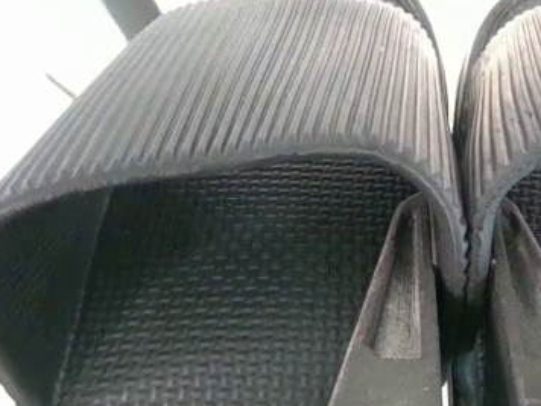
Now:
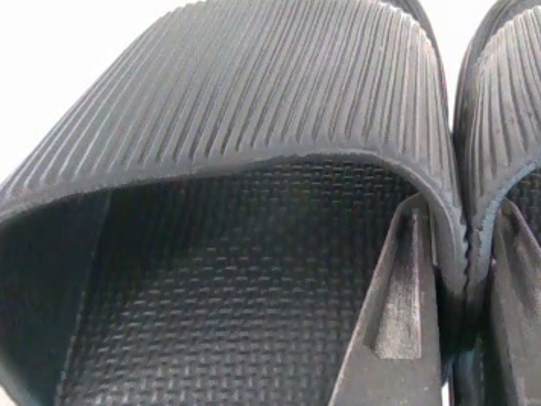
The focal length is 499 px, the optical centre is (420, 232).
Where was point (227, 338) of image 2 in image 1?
moved
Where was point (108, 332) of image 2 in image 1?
moved
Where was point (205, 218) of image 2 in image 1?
moved
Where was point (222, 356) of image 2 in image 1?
moved
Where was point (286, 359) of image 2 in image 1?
moved
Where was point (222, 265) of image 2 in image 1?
moved
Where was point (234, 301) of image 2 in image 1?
moved
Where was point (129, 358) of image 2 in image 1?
moved
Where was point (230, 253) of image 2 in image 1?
moved
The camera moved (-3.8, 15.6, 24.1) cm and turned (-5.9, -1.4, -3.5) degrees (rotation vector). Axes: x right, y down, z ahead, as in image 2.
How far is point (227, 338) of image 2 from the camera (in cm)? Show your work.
Match in image 1: it moved, so can't triangulate
Depth: about 11.2 cm
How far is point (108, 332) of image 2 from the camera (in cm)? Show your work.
Match in image 1: it moved, so can't triangulate
Depth: about 11.1 cm
